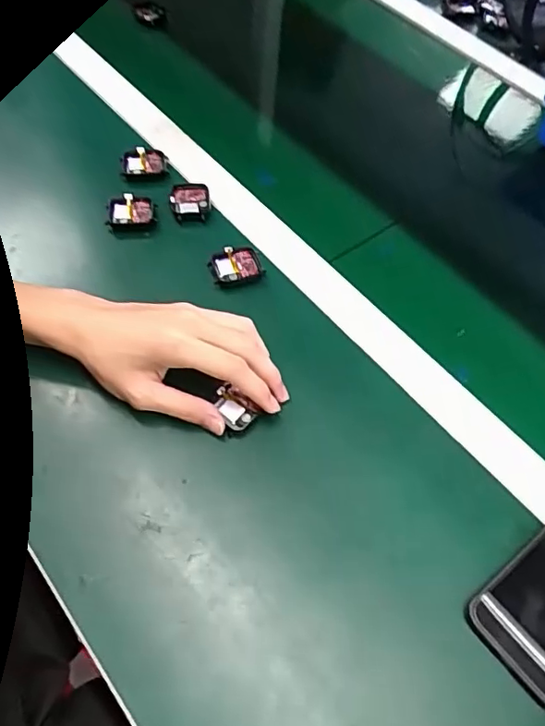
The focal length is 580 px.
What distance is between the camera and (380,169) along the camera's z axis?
129.2cm

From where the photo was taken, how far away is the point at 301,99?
3.758 feet

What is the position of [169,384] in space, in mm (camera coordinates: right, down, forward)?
(-79, 17, 443)

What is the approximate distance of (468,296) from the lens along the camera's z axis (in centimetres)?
52.5

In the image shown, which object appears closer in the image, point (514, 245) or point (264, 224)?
point (264, 224)

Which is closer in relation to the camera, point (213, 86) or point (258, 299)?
point (258, 299)

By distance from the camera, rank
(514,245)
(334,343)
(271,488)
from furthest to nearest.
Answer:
(514,245), (334,343), (271,488)

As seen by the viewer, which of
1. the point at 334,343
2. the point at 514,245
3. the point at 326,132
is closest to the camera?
the point at 334,343

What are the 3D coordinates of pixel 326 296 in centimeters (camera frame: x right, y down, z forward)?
(5.3, -6.6, 57.3)

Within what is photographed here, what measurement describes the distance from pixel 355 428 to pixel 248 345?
113 mm

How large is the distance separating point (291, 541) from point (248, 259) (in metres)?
0.25

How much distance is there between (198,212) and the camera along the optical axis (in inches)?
22.52

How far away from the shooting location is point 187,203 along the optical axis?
1.884ft

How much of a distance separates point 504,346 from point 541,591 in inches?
8.05

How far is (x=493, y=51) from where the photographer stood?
0.84m

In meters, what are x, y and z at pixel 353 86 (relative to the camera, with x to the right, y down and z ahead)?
(0.143, -0.488, 1.024)

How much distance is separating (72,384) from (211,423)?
121 millimetres

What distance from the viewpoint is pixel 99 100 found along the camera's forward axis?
0.67 m

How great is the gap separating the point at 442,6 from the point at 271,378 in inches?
28.27

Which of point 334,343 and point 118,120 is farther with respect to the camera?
point 118,120

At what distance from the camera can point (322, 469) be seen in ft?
1.50

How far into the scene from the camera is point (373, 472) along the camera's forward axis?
0.46 metres

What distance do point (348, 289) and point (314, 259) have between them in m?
0.05
